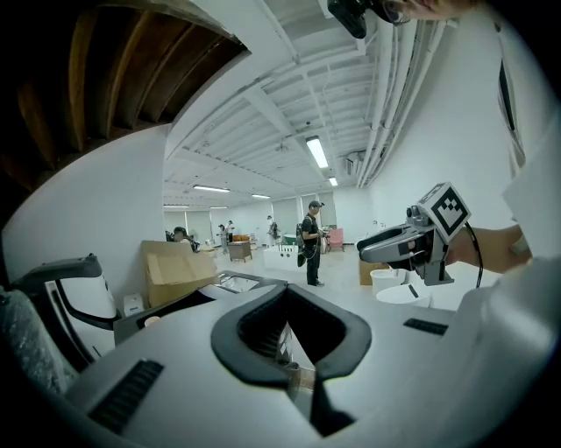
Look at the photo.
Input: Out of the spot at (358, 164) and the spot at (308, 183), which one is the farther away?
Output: the spot at (308, 183)
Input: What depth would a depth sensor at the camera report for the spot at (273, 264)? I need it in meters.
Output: 3.90 m
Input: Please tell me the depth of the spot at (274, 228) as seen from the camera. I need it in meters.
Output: 5.08 m
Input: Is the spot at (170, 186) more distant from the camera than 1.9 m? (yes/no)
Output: yes
